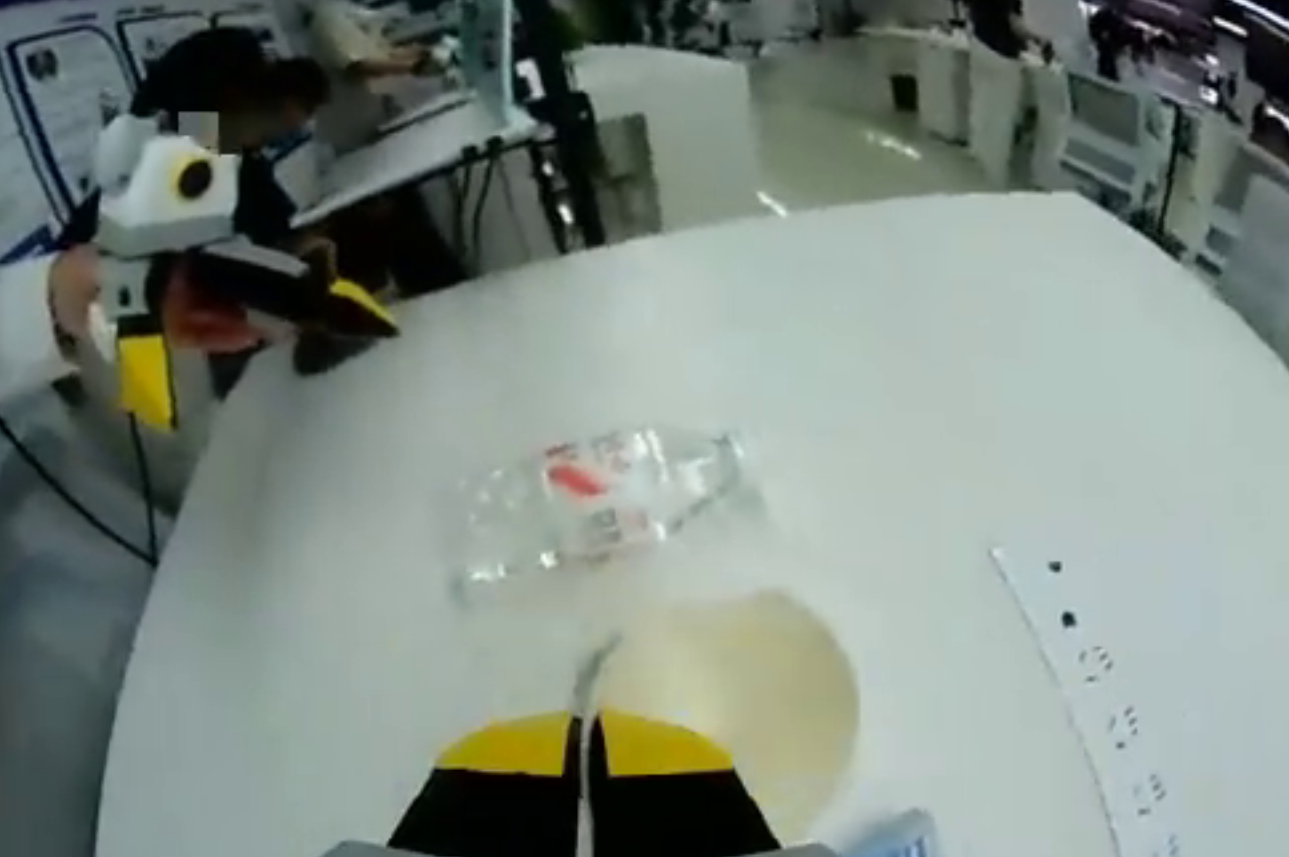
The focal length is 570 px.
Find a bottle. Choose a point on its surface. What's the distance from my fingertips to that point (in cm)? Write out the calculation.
Where the fingertips would meet: pixel (618, 688), depth ≈ 12.8 cm
Bottle: pixel (608, 499), depth ≈ 26.8 cm
Forward = object depth − fingertip depth = 26.8 − 12.8 = 14.0 cm
Right of the fingertips ≈ 0.6 cm
Down from the fingertips ≈ -3.6 cm
Distance = √(forward² + right² + down²) = √(14.0² + 0.6² + (-3.6)²) = 14.5 cm
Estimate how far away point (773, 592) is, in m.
0.266
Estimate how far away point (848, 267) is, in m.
0.463
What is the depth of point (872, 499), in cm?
28.9
